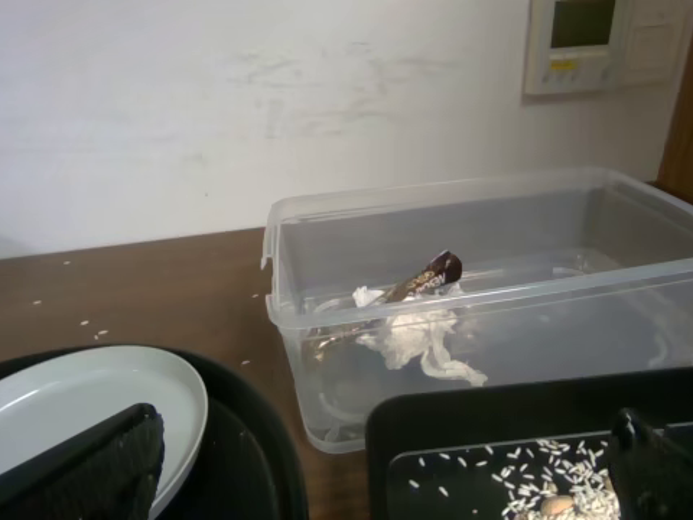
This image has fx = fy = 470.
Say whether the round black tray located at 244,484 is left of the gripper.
Yes.

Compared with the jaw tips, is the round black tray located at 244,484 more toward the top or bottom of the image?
The round black tray located at 244,484 is closer to the bottom edge than the jaw tips.

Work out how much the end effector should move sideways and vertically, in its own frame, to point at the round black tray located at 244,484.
It's 84 mm left and 169 mm down in the gripper's frame.

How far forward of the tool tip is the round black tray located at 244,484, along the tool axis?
About 126 mm along the axis.

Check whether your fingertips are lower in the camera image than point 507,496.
No.

